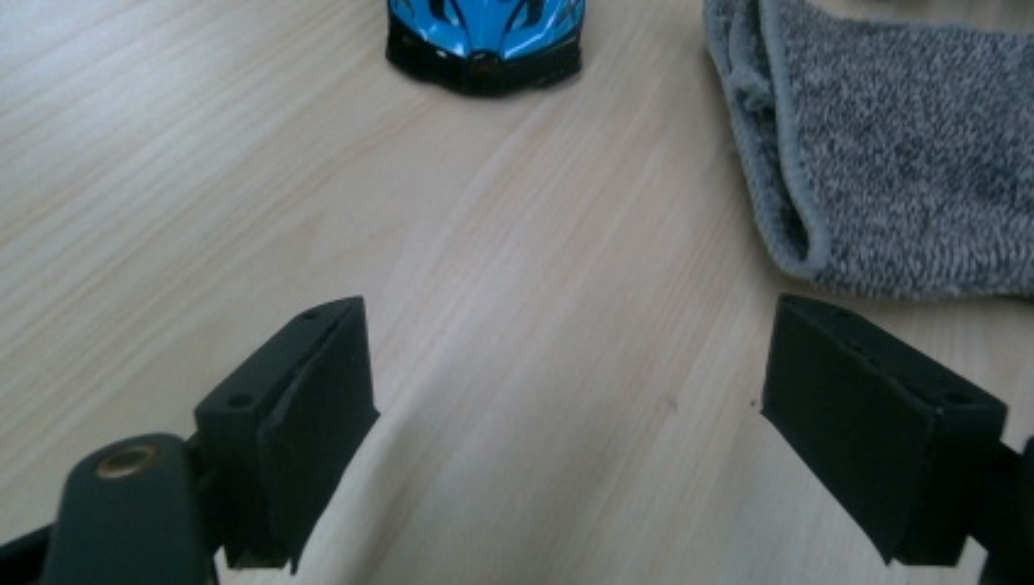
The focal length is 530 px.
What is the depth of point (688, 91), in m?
0.193
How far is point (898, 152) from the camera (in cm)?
16.3
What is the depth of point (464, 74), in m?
0.174
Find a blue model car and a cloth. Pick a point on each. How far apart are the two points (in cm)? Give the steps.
Blue model car: pixel (486, 45), depth ~ 17.0 cm
Cloth: pixel (881, 108), depth ~ 16.9 cm
Gap across the image ~ 12.9 cm
Depth gap = 17.0 - 16.9 = 0.1 cm
Distance = sqrt(gap across the image**2 + depth gap**2) = sqrt(12.9**2 + 0.1**2) = 12.9 cm
